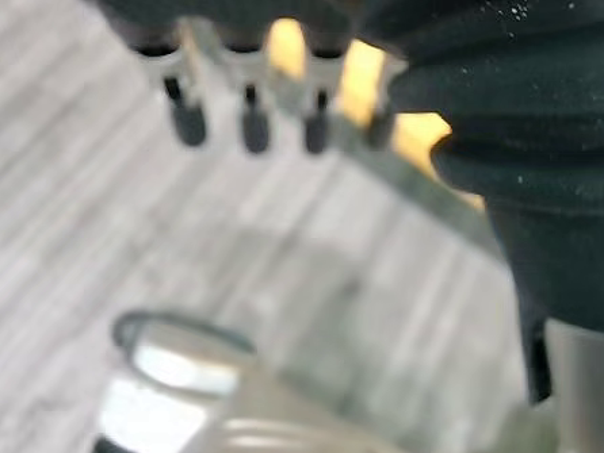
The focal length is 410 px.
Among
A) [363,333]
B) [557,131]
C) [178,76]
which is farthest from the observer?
[363,333]

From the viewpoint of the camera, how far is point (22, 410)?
0.433 metres

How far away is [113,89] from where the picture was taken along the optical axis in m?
0.567

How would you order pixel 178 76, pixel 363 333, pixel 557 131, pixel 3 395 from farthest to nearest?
pixel 363 333
pixel 3 395
pixel 178 76
pixel 557 131

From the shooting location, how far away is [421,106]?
7.7cm

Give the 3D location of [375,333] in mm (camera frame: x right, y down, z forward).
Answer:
(98, 146, 564)

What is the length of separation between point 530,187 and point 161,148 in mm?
556

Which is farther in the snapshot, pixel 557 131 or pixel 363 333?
pixel 363 333

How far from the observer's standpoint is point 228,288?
0.532 meters

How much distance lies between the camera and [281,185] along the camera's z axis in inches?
23.32

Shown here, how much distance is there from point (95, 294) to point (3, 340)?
4.32 inches

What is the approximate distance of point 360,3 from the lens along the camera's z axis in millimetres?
74

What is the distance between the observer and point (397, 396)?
1.793 ft

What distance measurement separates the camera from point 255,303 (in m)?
0.536

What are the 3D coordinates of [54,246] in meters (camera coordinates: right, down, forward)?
(-0.312, 0.026, 0.492)

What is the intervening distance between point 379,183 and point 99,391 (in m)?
0.469

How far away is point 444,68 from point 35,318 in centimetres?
54.1

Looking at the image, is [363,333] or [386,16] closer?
[386,16]

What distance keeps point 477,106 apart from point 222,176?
529mm

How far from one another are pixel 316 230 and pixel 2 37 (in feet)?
1.703

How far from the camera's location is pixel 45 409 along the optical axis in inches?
17.28

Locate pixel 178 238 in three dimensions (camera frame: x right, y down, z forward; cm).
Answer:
(-16.7, 1.8, 53.4)

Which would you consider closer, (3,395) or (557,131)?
(557,131)
